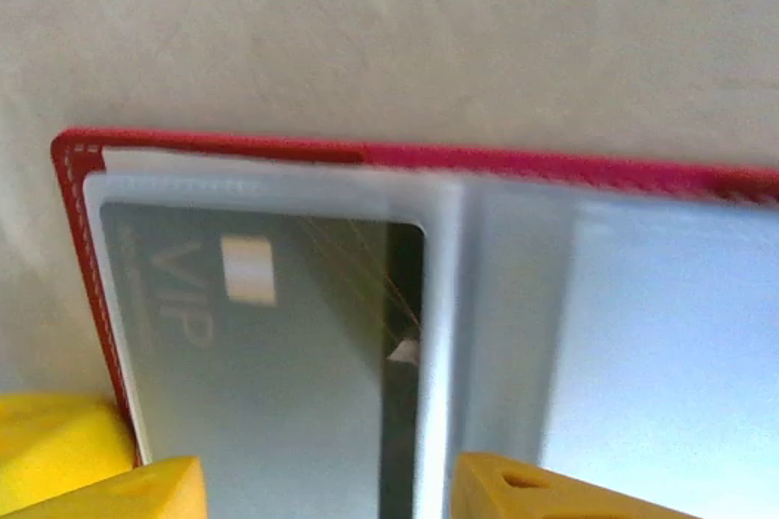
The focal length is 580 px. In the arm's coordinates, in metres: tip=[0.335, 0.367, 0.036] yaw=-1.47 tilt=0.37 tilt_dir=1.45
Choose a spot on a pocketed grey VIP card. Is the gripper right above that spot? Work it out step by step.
Pocketed grey VIP card: pixel (250, 383)
Where the gripper would land: (340, 459)
Gap right in the picture ≈ -0.016 m
Gap up in the picture ≈ 0.012 m
Picture right, in the arm's axes = (cos(yaw), sin(yaw)) = (cos(-1.47), sin(-1.47)) = (0.101, -0.995)
Picture up, in the arm's axes = (-sin(yaw), cos(yaw)) = (0.995, 0.101)
Move = gap right · picture right + gap up · picture up = -0.016 · (0.101, -0.995) + 0.012 · (0.995, 0.101) = (0.010, 0.017) m
Target = tip + move = (0.335, 0.367) + (0.010, 0.017) = (0.345, 0.384) m
Length of the move = √(0.010² + 0.017²) = 0.01972 m
Lined up (within 0.02 m)? 0.01972 < 0.02, so yes
